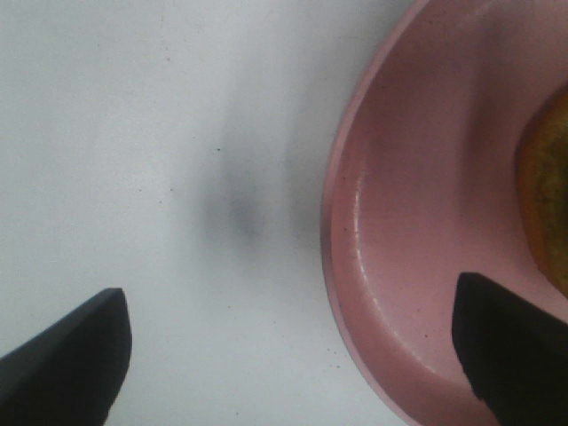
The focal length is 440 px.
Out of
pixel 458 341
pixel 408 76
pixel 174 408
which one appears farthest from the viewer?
pixel 174 408

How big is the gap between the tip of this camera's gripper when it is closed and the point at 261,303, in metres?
0.064

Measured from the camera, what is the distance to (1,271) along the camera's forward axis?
0.177 metres

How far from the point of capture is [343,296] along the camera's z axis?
17.7cm

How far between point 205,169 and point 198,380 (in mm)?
89

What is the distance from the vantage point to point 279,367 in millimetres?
187

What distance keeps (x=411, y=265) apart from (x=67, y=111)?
14.6 cm

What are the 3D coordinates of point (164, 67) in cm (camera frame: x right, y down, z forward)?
(-4.4, -4.7, 16.3)

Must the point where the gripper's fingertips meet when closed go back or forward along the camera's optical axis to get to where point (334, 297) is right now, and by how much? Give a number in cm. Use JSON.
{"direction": "forward", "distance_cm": 5.1}

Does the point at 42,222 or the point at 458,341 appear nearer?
the point at 458,341

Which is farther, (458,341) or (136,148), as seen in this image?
(136,148)

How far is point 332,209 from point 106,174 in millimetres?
87

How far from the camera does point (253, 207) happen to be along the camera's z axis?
0.174 m

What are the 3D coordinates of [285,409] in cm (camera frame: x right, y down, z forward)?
(0.1, 9.2, 19.3)

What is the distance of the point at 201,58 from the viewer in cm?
16.3

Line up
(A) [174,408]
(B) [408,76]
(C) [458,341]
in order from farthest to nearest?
1. (A) [174,408]
2. (B) [408,76]
3. (C) [458,341]

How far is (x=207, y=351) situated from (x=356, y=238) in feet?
0.254

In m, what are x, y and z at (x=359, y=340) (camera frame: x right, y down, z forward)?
(0.030, 0.058, 0.179)

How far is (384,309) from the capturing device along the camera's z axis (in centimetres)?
18.5

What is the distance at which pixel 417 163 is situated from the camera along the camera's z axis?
0.565ft

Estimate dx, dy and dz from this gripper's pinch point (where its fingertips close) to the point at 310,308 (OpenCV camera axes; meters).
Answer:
(0.011, 0.015, 0.063)

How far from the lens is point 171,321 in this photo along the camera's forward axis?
0.595ft

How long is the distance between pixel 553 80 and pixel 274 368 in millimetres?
158

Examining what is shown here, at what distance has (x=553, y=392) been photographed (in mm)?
79

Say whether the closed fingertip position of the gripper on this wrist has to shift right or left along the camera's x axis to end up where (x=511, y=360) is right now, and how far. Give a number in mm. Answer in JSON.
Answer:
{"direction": "right", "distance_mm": 46}

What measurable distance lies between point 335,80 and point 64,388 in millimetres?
129
